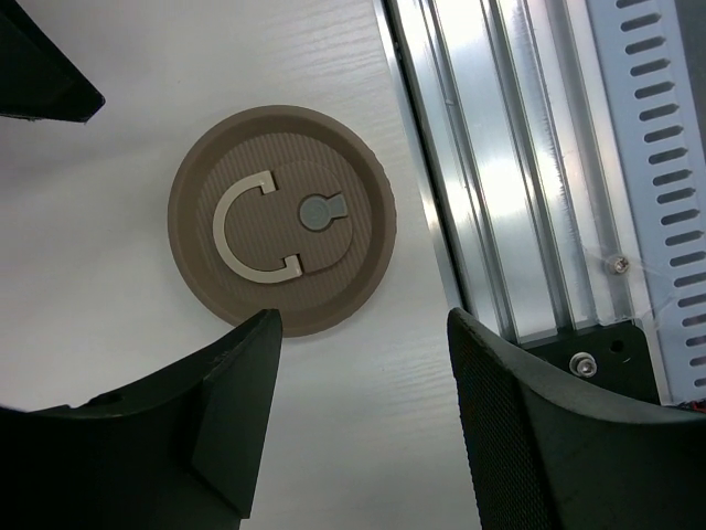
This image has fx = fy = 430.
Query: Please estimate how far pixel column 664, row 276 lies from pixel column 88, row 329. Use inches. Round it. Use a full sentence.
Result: From pixel column 664, row 276 to pixel column 88, row 329 it is 12 inches.
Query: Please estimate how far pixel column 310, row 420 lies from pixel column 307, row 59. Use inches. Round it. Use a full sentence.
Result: From pixel column 310, row 420 to pixel column 307, row 59 it is 8 inches.
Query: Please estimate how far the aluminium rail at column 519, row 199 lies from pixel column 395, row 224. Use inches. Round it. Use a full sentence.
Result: From the aluminium rail at column 519, row 199 to pixel column 395, row 224 it is 3 inches.
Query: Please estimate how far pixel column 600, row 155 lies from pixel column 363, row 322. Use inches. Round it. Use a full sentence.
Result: From pixel column 600, row 155 to pixel column 363, row 322 it is 6 inches.
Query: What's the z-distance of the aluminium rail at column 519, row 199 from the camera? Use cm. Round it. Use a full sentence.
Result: The z-distance from the camera to the aluminium rail at column 519, row 199 is 22 centimetres.
